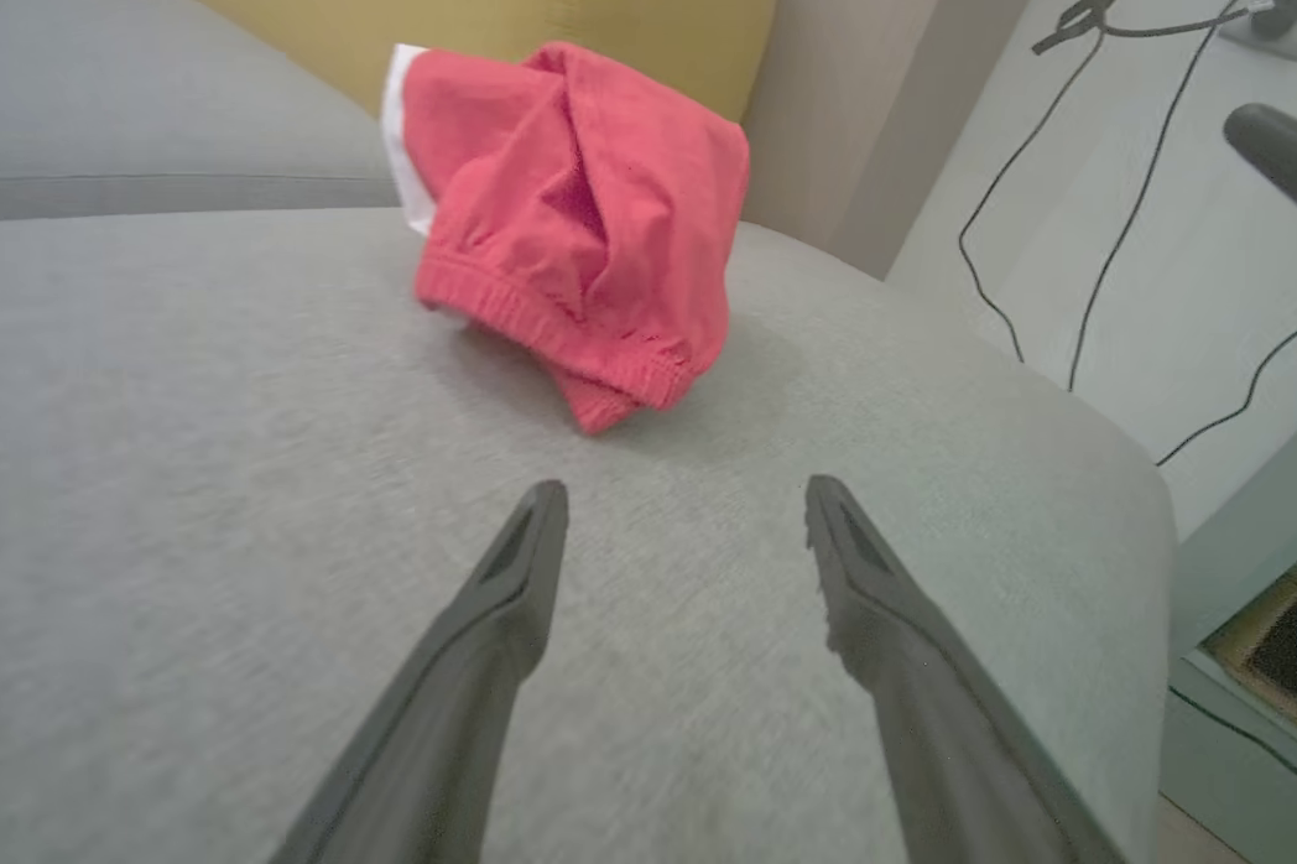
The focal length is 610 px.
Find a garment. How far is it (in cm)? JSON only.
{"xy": [640, 168], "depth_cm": 19.2}
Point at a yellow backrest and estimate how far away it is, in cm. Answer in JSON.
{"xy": [678, 24], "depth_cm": 56.8}
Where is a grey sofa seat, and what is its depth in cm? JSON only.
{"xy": [222, 451], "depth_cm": 17.9}
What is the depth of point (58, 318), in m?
0.208
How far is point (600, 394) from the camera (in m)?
0.212
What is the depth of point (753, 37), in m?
0.653
